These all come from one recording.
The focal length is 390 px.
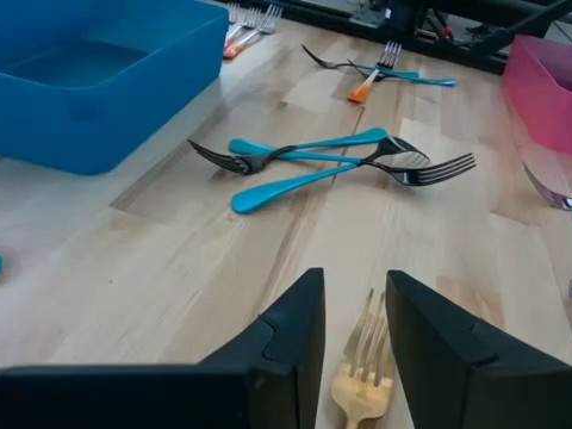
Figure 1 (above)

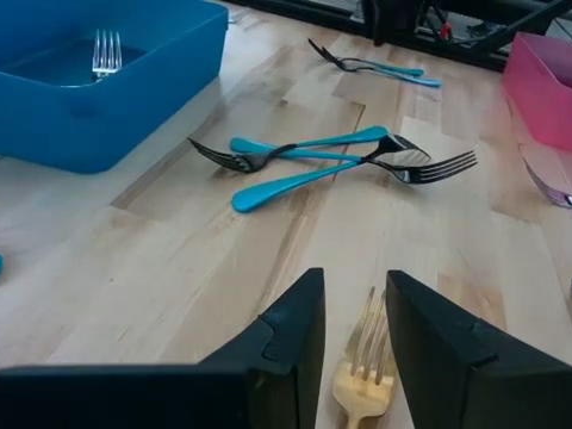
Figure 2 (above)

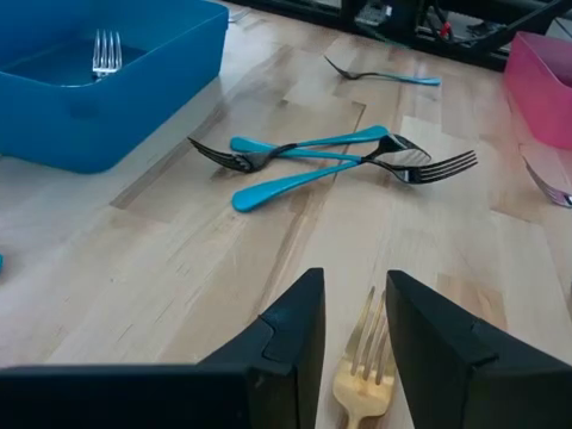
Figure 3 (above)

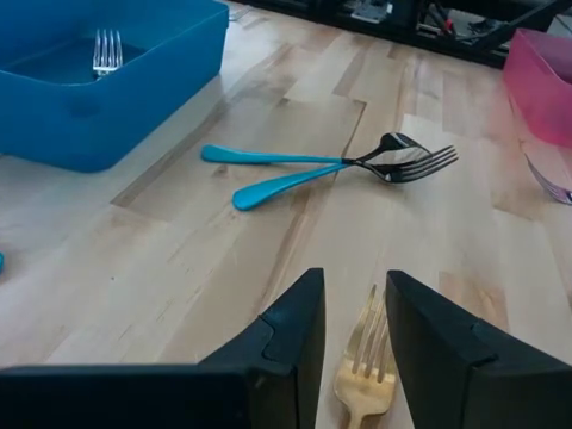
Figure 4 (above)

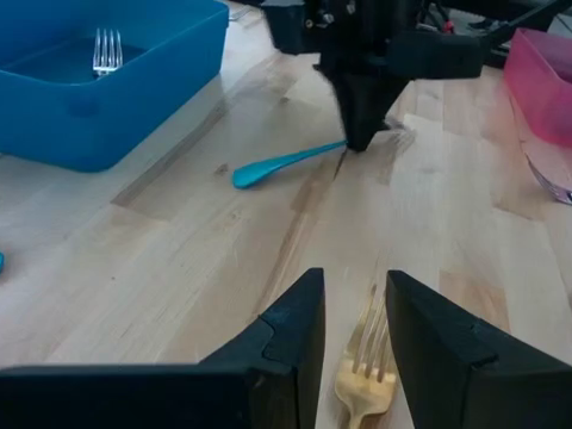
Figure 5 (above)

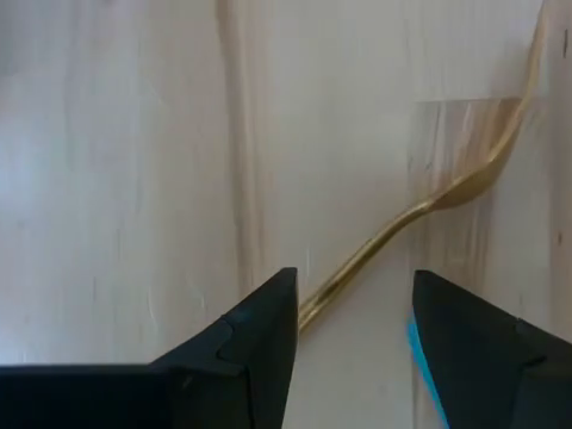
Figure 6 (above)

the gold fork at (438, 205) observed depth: 4.7 inches
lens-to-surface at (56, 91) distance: 5.5 inches
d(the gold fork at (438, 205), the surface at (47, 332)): 5.6 inches
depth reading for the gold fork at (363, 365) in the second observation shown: 7.5 inches
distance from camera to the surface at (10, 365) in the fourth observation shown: 7.0 inches
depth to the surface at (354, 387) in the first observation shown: 7.0 inches
